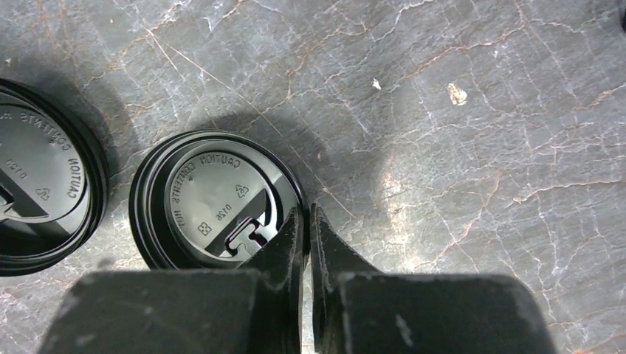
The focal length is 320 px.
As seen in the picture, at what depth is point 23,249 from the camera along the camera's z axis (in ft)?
0.519

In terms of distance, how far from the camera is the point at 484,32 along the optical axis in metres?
0.126

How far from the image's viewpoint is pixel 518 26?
0.407 ft

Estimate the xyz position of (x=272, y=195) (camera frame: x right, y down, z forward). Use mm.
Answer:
(-18, 8, 153)

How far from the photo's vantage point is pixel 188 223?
0.162 m

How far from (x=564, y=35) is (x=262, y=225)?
0.492 feet

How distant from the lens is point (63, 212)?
155 millimetres

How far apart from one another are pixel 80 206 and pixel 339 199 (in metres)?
0.127

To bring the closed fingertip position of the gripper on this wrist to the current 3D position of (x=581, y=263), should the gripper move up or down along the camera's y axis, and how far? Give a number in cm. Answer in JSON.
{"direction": "down", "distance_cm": 2.5}

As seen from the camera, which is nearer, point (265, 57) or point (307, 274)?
point (307, 274)

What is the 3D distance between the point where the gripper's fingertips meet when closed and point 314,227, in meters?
0.035

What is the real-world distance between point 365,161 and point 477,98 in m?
0.054

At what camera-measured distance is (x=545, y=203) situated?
145 millimetres

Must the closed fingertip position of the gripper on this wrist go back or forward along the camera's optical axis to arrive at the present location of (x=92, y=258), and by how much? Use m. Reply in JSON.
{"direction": "forward", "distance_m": 0.036}

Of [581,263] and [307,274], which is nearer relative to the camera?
[307,274]

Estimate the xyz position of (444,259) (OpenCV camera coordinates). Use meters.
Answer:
(0.067, 0.041, 0.160)

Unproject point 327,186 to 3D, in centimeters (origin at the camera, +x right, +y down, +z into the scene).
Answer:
(0.8, 0.4, 15.4)

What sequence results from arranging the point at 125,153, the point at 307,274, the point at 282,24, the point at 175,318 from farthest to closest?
1. the point at 125,153
2. the point at 282,24
3. the point at 307,274
4. the point at 175,318

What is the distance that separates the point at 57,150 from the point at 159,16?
3.06 inches

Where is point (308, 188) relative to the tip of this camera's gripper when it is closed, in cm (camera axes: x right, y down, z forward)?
(0.0, -1.2, 0.6)

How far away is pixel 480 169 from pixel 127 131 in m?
0.169

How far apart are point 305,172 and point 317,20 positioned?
2.61 inches

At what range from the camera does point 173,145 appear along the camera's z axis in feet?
0.485

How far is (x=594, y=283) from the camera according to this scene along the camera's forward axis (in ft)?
0.509

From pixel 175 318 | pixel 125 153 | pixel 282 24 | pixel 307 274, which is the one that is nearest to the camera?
pixel 175 318

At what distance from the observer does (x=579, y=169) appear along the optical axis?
0.139m

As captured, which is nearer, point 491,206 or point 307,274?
point 307,274
